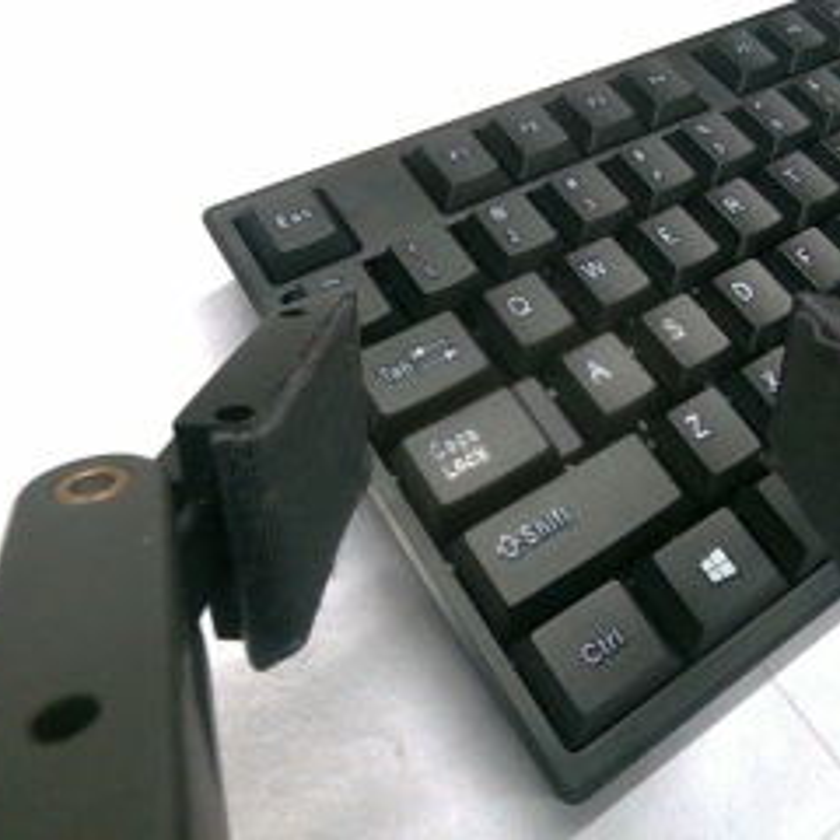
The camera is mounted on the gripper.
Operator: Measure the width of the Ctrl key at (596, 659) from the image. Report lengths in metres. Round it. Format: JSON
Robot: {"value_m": 0.02}
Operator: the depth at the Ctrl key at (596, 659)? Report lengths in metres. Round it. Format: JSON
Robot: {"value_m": 0.11}
